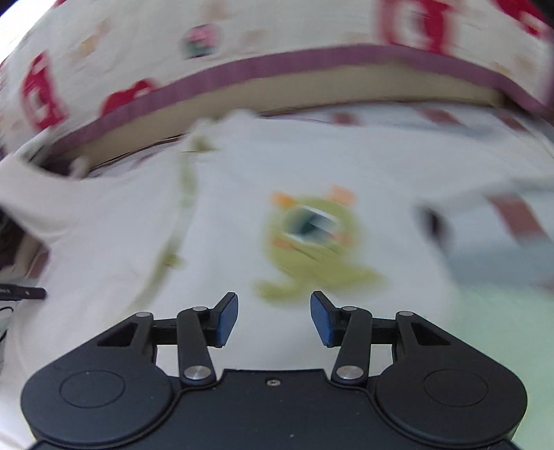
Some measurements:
**Question:** Checking: how far is the garment at (225,166) from my camera right now?
**Answer:** 340 mm

**Question:** how much farther is the spot at pixel (149,58) compared to the spot at pixel (347,295)
**Answer:** 198 mm

**Question:** the spot at pixel (389,160) further from lens than the spot at pixel (125,187)
**Answer:** nope

**Question:** How far apart, point to point, are the garment at (225,166) and the spot at pixel (293,297)?
**Answer:** 217 mm

**Question:** Would you say the spot at pixel (440,237) sits under 300 mm away from the camera?
**Answer:** yep

**Question:** Give me the direct distance from the spot at pixel (347,295) to the spot at pixel (381,165).
**Answer:** 192 mm

**Question:** Please report the distance between the lens and the spot at pixel (381,165).
**Answer:** 299 mm

**Question:** Estimate how far from the lens the spot at pixel (293,297) is.
**Answer:** 204 mm

